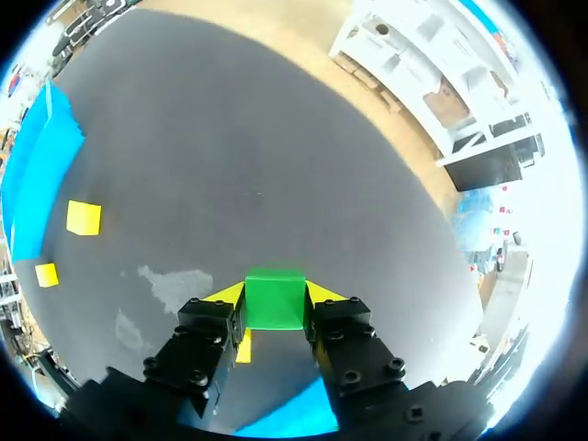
1. Now determine: the spot at pixel 395,204 or the spot at pixel 193,290, which is farther from the camera?
The spot at pixel 395,204
2. Now determine: the spot at pixel 405,116 or the spot at pixel 326,233, which is farther from the camera?
The spot at pixel 405,116
3. Now determine: the spot at pixel 322,249 or the spot at pixel 207,314, which is farther from the camera?
The spot at pixel 322,249
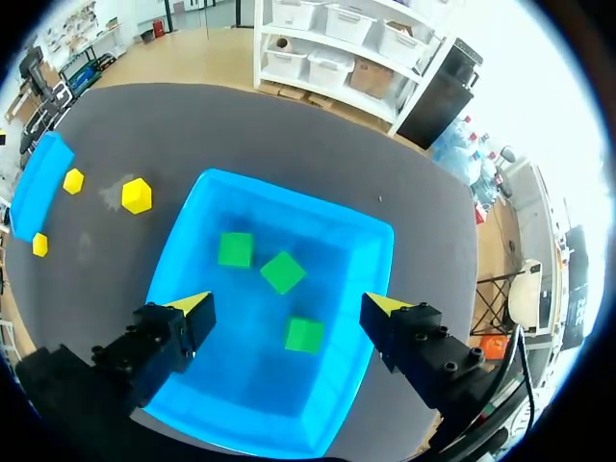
4. Now determine: the spot at pixel 369,149 or the spot at pixel 314,376, which is farther from the camera?
The spot at pixel 369,149
5. Now determine: the spot at pixel 352,332 or the spot at pixel 237,331, which is farther from the camera?
The spot at pixel 237,331
6. Now determine: the spot at pixel 370,373 or the spot at pixel 345,100, which is farther from the camera?
The spot at pixel 345,100
